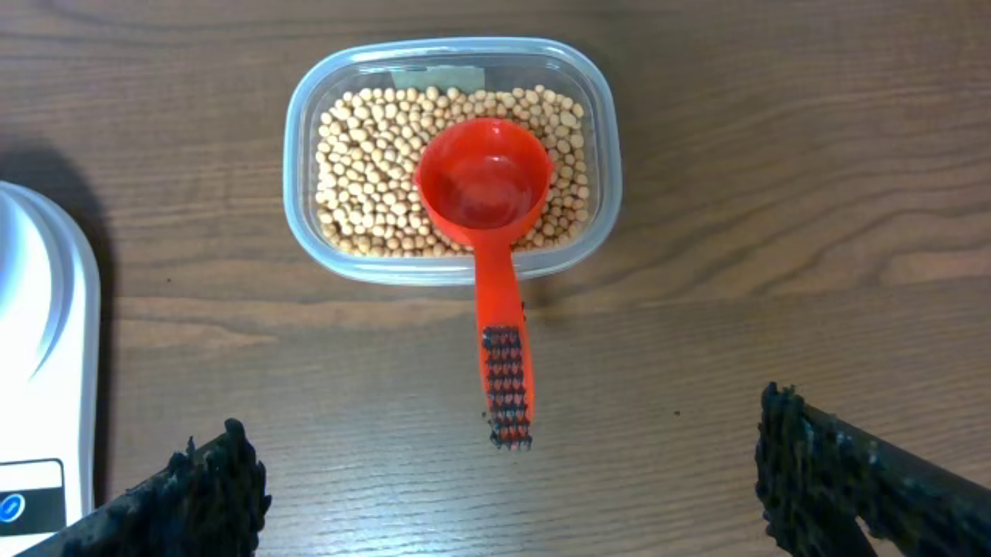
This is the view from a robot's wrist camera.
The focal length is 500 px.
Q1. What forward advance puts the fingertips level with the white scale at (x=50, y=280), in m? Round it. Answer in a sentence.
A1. For the fingertips to be even with the white scale at (x=50, y=280), the arm must advance 0.17 m.

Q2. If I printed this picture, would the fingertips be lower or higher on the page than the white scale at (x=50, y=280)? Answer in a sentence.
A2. In the picture, the fingertips appear lower than the white scale at (x=50, y=280).

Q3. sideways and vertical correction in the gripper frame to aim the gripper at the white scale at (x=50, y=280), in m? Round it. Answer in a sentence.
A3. The alignment correction needed for the white scale at (x=50, y=280) in the gripper's own frame is 0.24 m to the left and 0.04 m down.

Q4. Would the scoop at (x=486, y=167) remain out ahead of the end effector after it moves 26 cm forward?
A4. No

